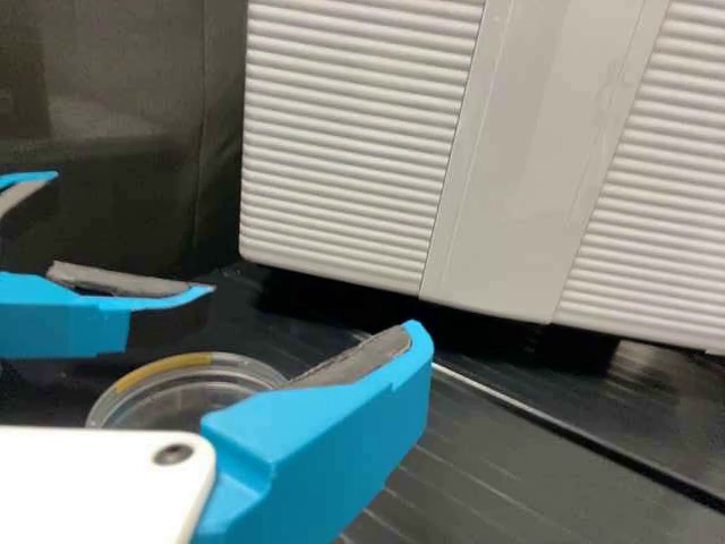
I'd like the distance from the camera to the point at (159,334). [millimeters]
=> 256
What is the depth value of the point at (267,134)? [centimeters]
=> 29.1
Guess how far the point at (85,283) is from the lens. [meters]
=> 0.256
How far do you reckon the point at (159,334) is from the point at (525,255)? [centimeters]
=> 20.9
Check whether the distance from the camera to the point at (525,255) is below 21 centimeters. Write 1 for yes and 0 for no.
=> 0
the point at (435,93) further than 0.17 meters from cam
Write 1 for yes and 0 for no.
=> 1
